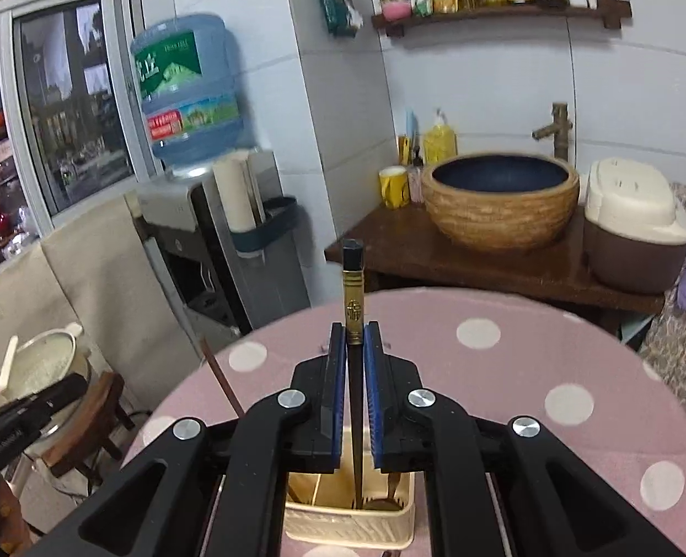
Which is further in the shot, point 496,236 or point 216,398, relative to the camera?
point 496,236

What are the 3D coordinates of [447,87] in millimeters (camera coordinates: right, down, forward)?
(310, -563, 857)

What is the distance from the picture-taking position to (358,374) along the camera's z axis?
12.3cm

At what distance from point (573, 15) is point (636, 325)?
2.473 feet

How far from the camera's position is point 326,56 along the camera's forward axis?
27.98 inches

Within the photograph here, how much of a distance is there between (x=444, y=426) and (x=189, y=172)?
83.9 centimetres

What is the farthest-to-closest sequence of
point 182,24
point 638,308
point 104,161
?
point 104,161
point 182,24
point 638,308

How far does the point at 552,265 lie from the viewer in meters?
0.587

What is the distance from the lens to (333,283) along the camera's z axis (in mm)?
998

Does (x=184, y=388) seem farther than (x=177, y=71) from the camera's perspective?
No

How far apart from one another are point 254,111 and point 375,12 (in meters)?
0.508

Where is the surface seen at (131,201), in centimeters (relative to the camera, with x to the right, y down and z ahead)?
(-62.9, -21.1, 84.5)

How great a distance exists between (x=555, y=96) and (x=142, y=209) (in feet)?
3.969

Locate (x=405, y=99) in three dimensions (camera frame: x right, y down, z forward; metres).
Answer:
(0.195, -0.562, 0.952)

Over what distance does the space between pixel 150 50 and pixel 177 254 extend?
0.590 meters

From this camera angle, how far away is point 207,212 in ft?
2.354

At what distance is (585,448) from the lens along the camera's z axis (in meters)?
0.284

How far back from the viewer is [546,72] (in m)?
0.670

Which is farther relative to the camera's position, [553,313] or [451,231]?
[451,231]

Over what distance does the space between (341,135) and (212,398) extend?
0.684 meters

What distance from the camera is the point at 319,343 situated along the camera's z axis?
551 millimetres

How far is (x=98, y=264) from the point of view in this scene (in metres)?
0.792

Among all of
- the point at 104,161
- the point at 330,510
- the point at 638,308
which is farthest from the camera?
the point at 104,161
